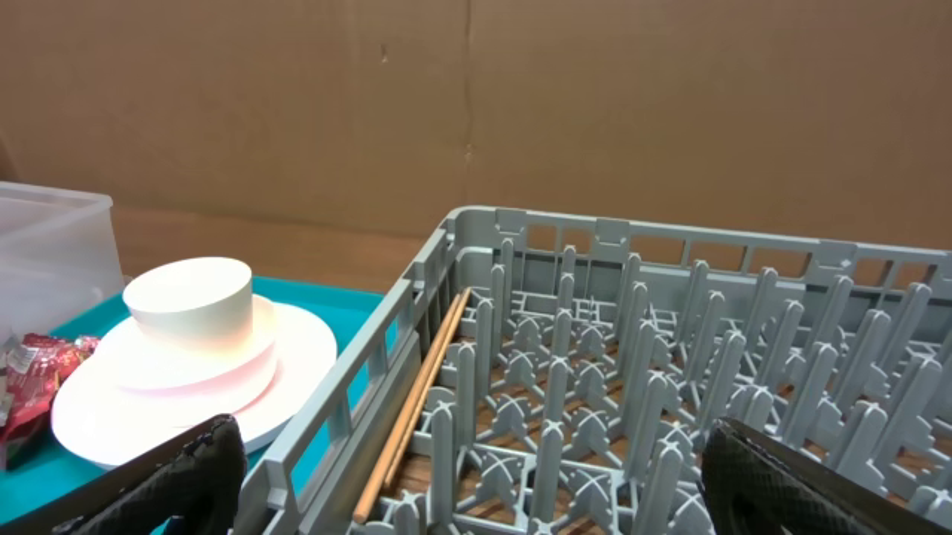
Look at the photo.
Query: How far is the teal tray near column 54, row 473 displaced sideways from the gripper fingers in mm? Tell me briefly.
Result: From here, 259mm left.
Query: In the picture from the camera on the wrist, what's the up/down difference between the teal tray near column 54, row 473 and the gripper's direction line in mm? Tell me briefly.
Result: I'd say 169mm down.
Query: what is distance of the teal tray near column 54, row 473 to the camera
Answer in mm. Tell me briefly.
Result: I'd estimate 296mm.
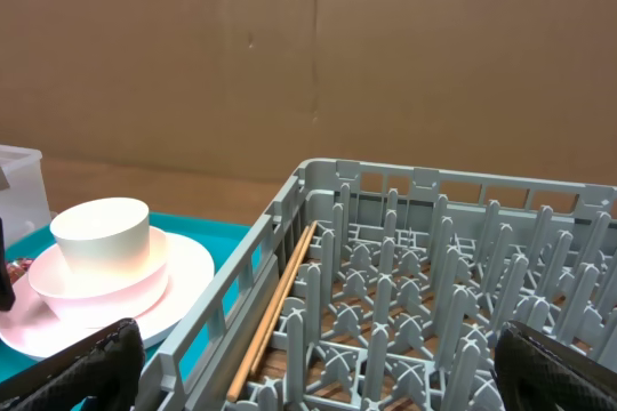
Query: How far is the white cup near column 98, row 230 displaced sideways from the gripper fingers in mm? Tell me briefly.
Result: From here, 186mm left.
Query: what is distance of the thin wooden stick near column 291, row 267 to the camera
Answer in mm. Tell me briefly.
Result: I'd estimate 369mm.
